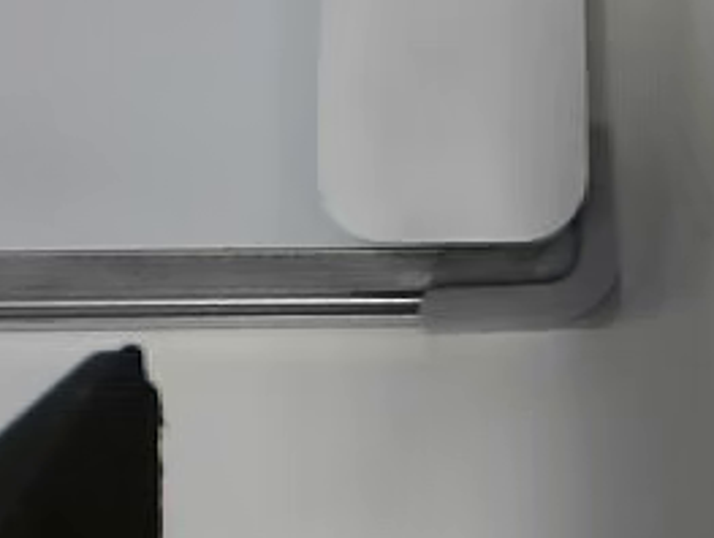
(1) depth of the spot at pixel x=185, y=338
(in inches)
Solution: The spot at pixel x=185, y=338 sits about 12.9in away.
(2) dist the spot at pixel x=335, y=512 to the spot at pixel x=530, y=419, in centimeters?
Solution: Roughly 5.0cm.
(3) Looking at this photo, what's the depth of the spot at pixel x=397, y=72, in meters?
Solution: It's 0.299m away.
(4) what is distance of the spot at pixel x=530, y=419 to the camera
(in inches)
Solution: Depth: 12.4in.
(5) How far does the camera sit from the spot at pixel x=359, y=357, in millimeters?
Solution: The spot at pixel x=359, y=357 sits about 323mm away.
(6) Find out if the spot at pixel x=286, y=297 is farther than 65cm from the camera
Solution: No
